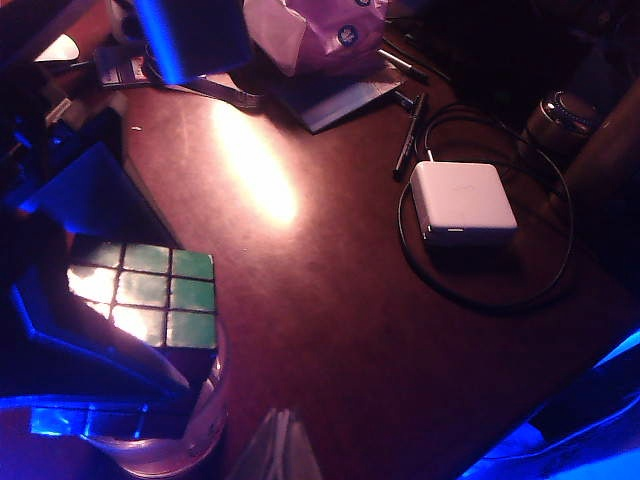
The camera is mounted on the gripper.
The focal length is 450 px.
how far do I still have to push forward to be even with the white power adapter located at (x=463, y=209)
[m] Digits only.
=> 0.291
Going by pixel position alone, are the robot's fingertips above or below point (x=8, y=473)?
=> above
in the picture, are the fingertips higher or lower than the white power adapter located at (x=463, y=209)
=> lower
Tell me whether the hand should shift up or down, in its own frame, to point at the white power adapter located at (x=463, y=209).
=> down
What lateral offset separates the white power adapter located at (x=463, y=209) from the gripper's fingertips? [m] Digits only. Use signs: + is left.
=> -0.123
